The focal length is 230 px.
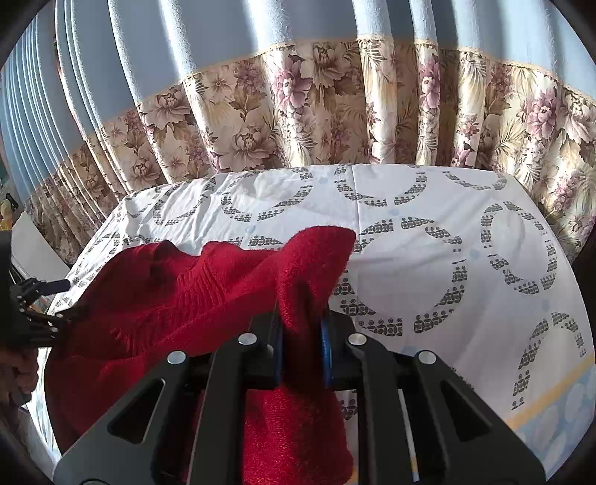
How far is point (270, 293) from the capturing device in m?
0.168

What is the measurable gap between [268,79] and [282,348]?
1.833ft

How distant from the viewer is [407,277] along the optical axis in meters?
0.227

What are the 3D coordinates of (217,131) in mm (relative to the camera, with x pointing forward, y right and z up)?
(526, -210, 281)

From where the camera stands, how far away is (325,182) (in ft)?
1.249

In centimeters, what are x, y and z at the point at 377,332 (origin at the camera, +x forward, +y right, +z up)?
(19.4, 7.4, -8.7)

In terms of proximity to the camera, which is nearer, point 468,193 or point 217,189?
point 468,193

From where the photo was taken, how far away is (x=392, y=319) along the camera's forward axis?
200 millimetres

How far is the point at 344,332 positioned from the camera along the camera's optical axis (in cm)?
8.5

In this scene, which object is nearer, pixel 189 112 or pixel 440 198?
pixel 440 198

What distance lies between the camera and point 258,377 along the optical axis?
6.6 cm

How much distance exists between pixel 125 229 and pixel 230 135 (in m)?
0.355

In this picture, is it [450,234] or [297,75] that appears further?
[297,75]

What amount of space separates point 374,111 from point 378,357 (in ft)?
1.601

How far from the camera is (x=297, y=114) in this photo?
17.79 inches

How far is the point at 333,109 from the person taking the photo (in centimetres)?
52.0

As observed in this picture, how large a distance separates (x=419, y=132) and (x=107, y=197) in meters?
1.384
